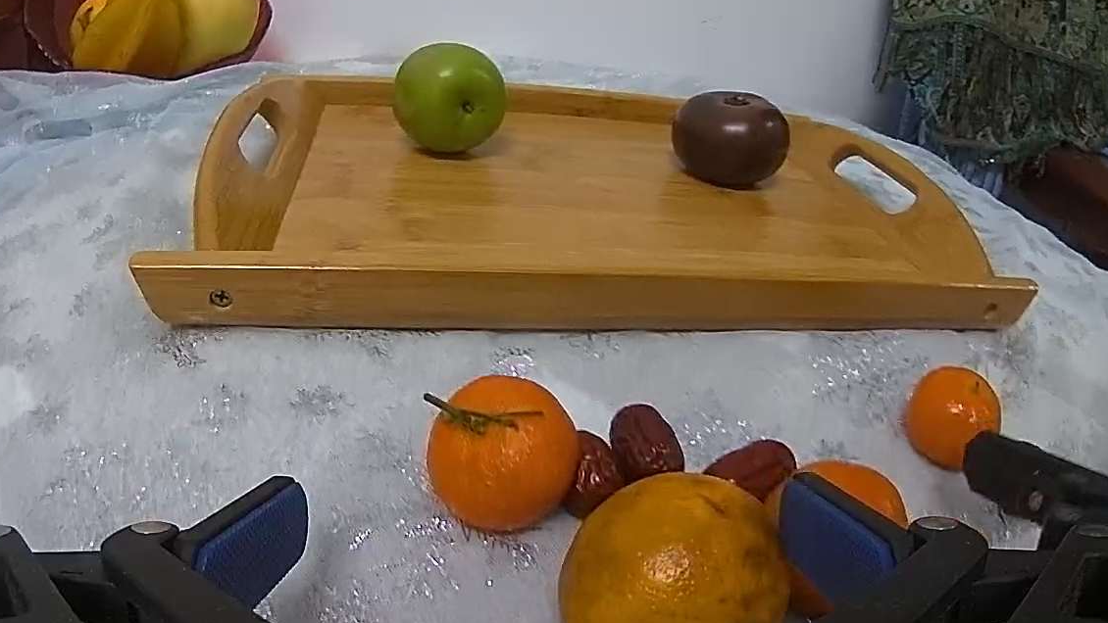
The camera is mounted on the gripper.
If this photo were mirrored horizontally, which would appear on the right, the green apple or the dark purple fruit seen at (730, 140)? the green apple
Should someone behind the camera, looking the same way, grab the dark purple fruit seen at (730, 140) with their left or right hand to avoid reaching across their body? right
